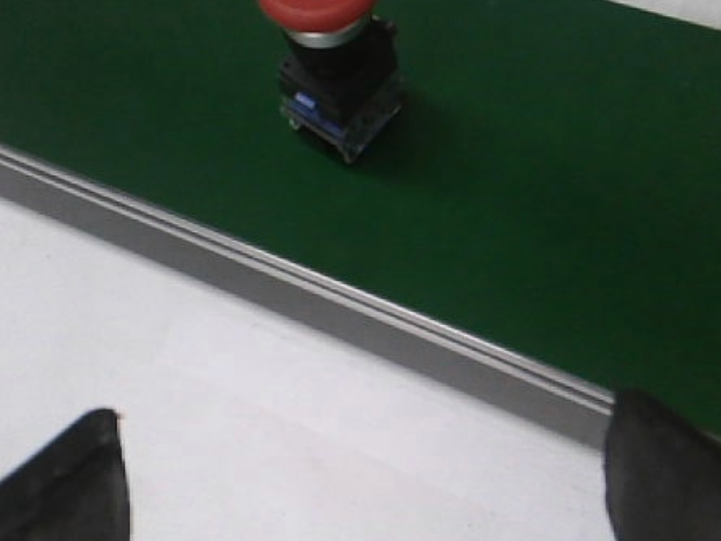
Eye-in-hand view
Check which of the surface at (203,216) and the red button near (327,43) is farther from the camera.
The surface at (203,216), by depth.
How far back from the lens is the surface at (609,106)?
Estimated at 29.0 cm.
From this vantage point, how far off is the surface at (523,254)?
It's roughly 26.9 cm from the lens.
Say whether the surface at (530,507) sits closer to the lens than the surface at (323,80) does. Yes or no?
No
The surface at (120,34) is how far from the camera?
Close to 32.5 cm.
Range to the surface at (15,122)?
I'd estimate 31.3 cm.
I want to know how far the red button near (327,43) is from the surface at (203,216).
Close to 8.5 cm.
